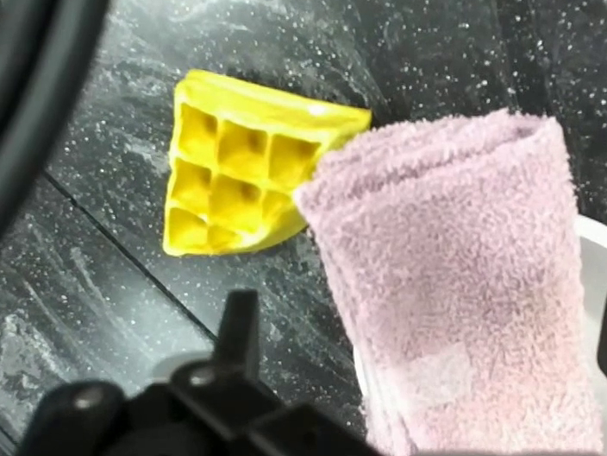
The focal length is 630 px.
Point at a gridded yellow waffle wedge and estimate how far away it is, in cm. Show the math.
Pixel: (234, 171)
Edges: (259, 250), (274, 89)
Size in pixels = sqrt((274 - 259)^2 + (250 - 89)^2) = 162 px
Real size ≈ 6.5 cm
Depth = focal length * real size / size in pixels = 630 * 6.5 / 162 = 25.3 cm
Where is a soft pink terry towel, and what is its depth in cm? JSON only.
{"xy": [459, 275], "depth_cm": 15.7}
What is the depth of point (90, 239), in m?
0.359
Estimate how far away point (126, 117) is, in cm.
31.6
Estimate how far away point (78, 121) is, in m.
0.332
